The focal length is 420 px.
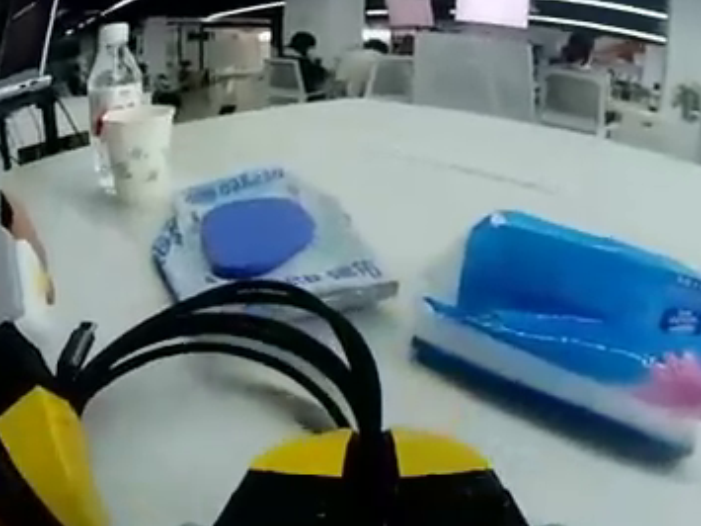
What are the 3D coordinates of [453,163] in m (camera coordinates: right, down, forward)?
(0.132, -0.127, 0.515)

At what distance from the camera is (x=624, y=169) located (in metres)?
0.566

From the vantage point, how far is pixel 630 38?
3732 mm

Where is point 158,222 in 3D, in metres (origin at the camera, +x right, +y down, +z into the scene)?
(-0.163, -0.033, 0.329)

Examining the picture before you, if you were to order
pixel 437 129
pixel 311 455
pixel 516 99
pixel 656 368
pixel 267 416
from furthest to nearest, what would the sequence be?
pixel 516 99
pixel 437 129
pixel 267 416
pixel 656 368
pixel 311 455

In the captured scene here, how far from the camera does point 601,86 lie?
206.0 centimetres

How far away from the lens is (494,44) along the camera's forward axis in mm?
1334

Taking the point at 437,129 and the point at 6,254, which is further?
the point at 437,129

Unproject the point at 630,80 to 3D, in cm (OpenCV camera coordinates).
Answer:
(343.8, -221.2, 392.9)

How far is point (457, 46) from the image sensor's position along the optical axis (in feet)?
4.578

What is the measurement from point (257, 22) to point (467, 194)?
18.112 ft

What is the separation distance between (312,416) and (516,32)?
349.0 cm

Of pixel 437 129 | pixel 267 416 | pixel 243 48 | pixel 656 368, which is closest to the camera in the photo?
pixel 656 368

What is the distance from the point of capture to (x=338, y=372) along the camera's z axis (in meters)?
0.151

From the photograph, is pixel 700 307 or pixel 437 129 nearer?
pixel 700 307

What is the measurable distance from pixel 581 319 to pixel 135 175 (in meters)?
0.358

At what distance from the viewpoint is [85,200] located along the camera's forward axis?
1.268 ft

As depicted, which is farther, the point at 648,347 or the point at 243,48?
the point at 243,48

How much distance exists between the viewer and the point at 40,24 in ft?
1.740

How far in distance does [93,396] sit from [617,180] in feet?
2.036

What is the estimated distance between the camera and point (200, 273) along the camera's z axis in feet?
0.777

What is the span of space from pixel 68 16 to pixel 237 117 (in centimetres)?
554.2

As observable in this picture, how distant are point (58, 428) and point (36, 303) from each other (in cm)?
4.7
